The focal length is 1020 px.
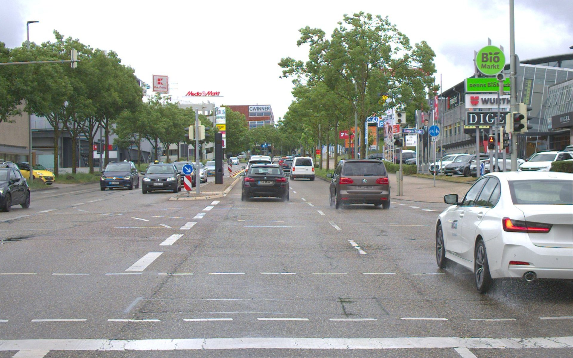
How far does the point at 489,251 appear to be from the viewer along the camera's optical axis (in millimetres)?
11991

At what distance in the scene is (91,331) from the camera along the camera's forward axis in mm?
8872

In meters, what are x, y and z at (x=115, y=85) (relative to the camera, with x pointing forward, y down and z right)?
(78.84, -6.92, -13.00)

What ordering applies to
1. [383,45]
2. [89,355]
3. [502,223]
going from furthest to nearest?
[383,45]
[502,223]
[89,355]

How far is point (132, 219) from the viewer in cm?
2560

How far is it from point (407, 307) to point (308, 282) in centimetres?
247

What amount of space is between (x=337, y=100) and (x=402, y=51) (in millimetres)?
11125

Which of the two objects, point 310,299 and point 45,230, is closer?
point 310,299

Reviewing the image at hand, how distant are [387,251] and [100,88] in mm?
63448

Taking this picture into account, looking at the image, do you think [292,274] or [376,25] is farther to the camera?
[376,25]

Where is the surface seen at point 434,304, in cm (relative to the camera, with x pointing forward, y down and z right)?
(1082, 136, 159)

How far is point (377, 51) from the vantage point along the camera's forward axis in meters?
56.3

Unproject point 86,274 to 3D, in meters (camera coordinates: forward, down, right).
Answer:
(13.27, 1.28, -2.57)

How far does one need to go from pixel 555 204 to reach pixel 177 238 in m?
10.0

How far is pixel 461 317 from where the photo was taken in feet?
33.2

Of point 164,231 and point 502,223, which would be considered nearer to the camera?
point 502,223

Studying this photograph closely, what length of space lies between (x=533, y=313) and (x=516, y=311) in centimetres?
44

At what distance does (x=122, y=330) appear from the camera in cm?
891

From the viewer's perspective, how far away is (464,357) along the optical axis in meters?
7.99

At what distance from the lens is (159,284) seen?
40.7 feet

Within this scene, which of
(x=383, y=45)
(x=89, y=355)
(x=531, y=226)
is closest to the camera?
(x=89, y=355)

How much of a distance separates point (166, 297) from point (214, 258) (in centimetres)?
451

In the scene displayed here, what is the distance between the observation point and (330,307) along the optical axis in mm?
10661
